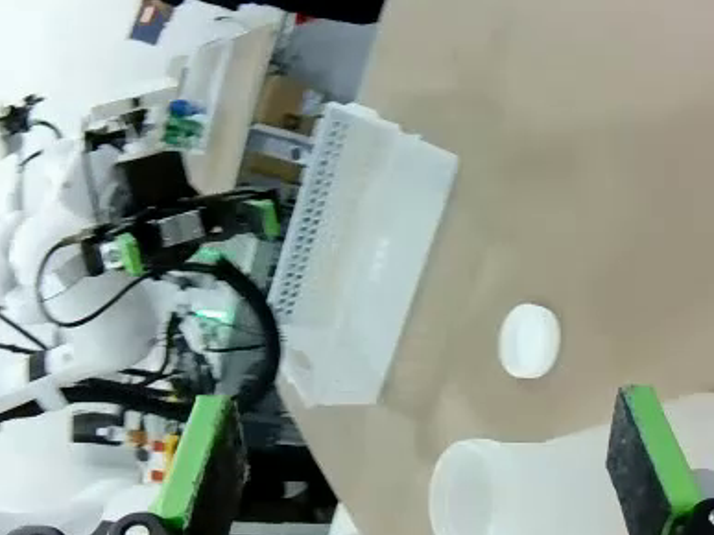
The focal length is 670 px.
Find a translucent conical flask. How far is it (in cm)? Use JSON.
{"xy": [583, 502], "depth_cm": 23.3}
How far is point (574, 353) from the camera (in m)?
0.436
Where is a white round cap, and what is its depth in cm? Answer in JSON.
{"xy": [532, 340], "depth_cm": 46.6}
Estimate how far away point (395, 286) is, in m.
0.631
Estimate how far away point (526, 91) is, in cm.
55.3
